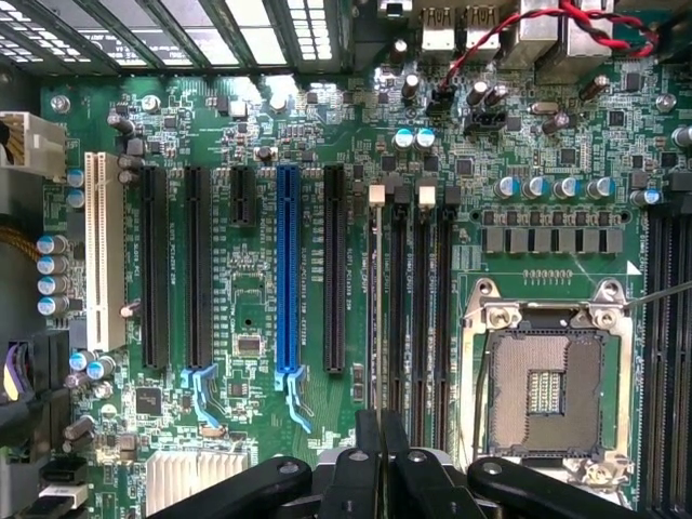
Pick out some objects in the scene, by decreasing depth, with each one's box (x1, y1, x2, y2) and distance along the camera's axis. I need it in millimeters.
cylindrical capacitor: [63, 415, 94, 440]; 194 mm
cylindrical capacitor: [69, 350, 96, 371]; 190 mm
cylindrical capacitor: [86, 356, 116, 381]; 190 mm
black expansion slot: [139, 167, 170, 369]; 190 mm
cylindrical capacitor: [37, 295, 69, 317]; 188 mm
cylindrical capacitor: [37, 276, 69, 295]; 188 mm
cylindrical capacitor: [37, 255, 68, 276]; 188 mm
cylindrical capacitor: [36, 235, 68, 255]; 188 mm
black expansion slot: [323, 164, 347, 374]; 187 mm
black expansion slot: [185, 167, 212, 368]; 186 mm
cylindrical capacitor: [392, 129, 414, 151]; 183 mm
white expansion slot: [84, 152, 125, 351]; 183 mm
cylindrical capacitor: [554, 177, 578, 200]; 182 mm
cylindrical capacitor: [586, 177, 615, 200]; 181 mm
cylindrical capacitor: [630, 189, 663, 208]; 181 mm
cylindrical capacitor: [466, 81, 489, 107]; 177 mm
cylindrical capacitor: [542, 112, 570, 135]; 177 mm
cylindrical capacitor: [484, 84, 509, 107]; 177 mm
white plastic connector: [0, 111, 66, 178]; 175 mm
cylindrical capacitor: [578, 75, 610, 101]; 175 mm

